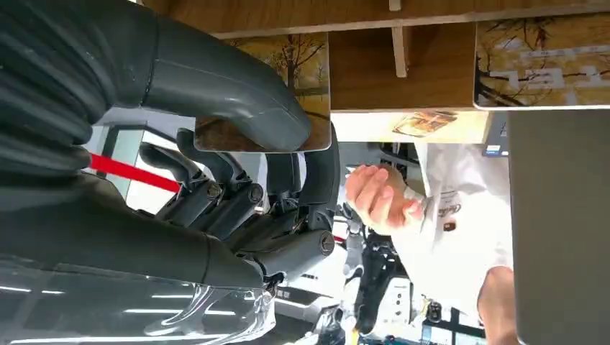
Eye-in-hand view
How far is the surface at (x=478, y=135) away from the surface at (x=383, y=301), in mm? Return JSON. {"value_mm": 1600}
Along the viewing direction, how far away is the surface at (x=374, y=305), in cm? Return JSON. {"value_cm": 184.7}
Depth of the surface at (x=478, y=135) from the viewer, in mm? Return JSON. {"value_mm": 495}
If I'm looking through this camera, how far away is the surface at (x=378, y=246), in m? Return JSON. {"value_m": 1.970}
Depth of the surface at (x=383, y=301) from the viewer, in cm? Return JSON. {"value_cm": 185.5}
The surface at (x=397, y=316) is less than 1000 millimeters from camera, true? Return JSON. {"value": false}
